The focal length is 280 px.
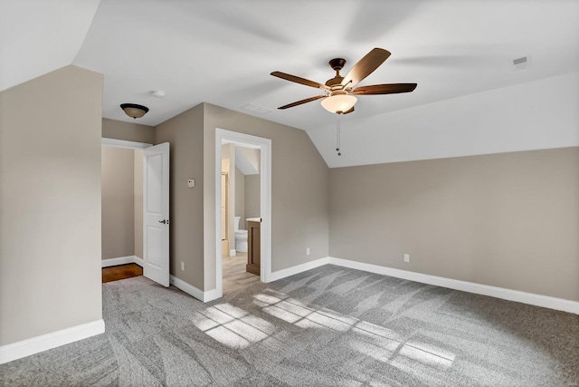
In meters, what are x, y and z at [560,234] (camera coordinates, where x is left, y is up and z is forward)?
(-3.22, -0.48, 3.28)

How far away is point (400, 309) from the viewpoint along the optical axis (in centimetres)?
330

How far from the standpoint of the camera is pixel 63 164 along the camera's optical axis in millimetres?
2518

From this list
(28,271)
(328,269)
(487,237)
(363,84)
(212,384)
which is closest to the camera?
(212,384)

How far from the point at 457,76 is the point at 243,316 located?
3.40 meters

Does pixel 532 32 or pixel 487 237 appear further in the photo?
pixel 487 237

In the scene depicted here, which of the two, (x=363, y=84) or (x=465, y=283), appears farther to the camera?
(x=465, y=283)

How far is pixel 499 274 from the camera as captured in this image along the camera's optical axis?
3.65 meters

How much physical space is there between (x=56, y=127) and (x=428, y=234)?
4.79 m

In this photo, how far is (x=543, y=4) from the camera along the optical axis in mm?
1754

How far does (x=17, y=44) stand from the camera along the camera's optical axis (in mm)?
1639

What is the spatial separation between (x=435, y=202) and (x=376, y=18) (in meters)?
3.16

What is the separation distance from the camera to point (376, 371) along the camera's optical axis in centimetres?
214

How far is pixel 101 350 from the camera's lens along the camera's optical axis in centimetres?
242

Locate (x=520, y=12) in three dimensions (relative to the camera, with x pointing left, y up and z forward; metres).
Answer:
(-1.53, 1.20, 1.83)

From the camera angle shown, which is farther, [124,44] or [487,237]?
[487,237]

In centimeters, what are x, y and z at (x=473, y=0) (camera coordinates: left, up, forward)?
(-114, 120, 171)

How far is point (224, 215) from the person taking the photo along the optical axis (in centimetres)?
628

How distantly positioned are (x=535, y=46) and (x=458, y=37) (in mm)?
727

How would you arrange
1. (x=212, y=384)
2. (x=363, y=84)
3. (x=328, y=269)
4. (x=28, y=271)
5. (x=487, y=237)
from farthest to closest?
(x=328, y=269), (x=487, y=237), (x=363, y=84), (x=28, y=271), (x=212, y=384)

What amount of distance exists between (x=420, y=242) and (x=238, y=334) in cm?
313

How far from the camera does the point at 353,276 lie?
4.57 meters

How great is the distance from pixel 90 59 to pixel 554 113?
15.4ft
